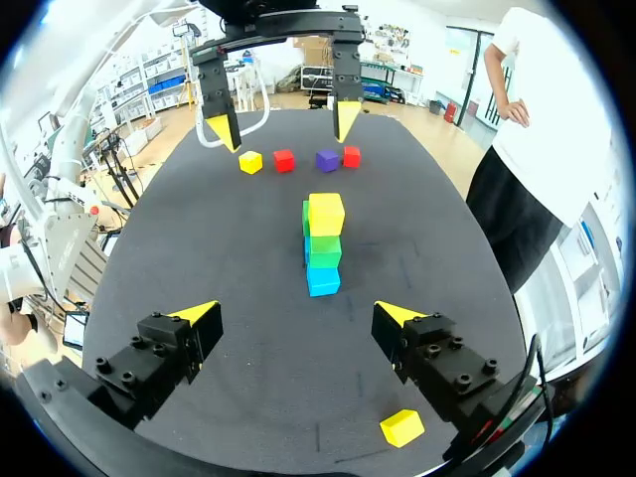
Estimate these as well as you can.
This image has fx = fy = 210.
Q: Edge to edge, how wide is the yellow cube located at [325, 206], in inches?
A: 1.2 inches
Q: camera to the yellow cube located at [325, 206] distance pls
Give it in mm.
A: 195 millimeters
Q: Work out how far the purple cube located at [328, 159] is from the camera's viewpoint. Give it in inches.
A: 14.0 inches
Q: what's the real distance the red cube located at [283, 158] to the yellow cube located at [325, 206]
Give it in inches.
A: 8.0 inches
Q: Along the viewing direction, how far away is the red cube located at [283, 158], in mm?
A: 357 millimeters
